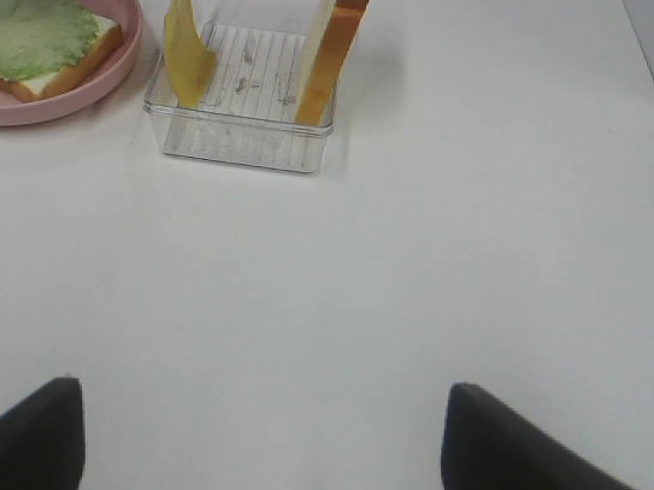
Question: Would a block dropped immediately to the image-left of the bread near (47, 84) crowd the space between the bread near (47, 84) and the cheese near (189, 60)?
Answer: no

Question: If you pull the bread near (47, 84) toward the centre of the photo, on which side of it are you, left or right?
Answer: right

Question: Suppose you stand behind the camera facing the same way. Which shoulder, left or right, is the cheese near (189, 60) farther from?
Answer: right

